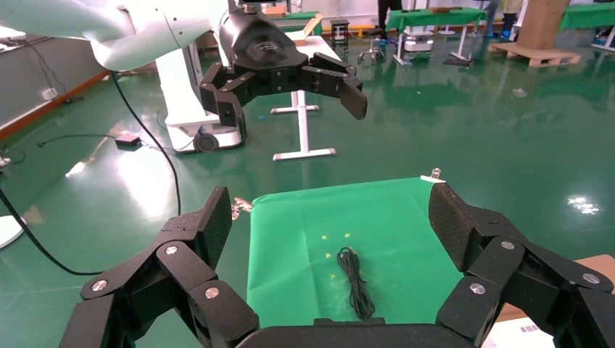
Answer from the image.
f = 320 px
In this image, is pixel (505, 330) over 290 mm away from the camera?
yes

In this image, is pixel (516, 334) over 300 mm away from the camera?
yes

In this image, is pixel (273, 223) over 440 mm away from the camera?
yes

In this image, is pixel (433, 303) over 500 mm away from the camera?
yes

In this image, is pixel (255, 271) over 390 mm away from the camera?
yes

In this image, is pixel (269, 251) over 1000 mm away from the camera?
no

